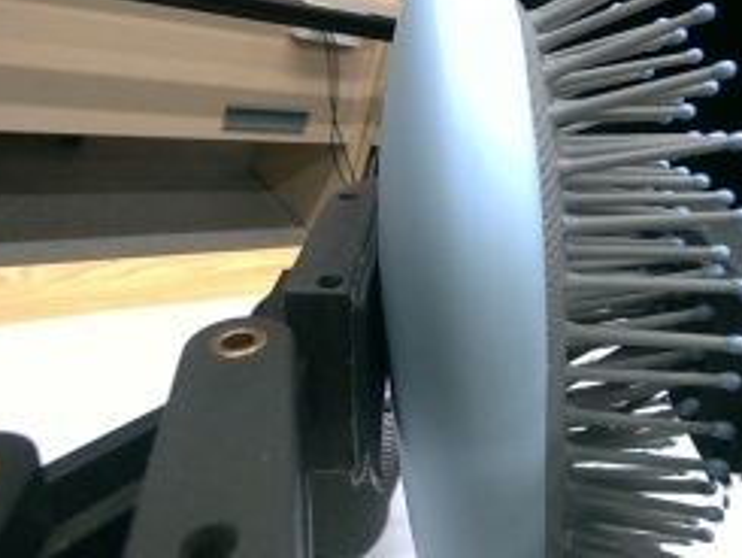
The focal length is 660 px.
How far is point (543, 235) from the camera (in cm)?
7.0
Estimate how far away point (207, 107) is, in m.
1.469
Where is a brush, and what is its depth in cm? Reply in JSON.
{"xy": [549, 362], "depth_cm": 7.0}
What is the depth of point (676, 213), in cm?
8.8
